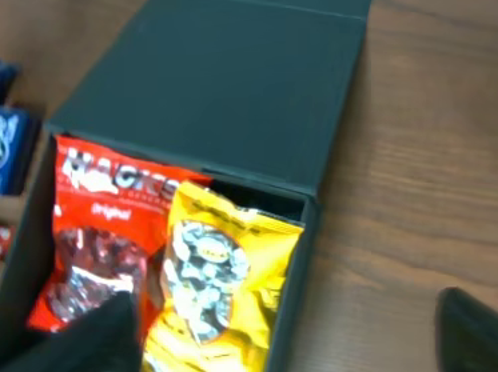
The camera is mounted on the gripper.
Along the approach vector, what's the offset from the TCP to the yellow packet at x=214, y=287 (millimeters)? 151
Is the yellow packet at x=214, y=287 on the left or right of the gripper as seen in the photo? left
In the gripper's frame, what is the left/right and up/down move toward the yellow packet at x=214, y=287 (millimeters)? left: 45, down: 119
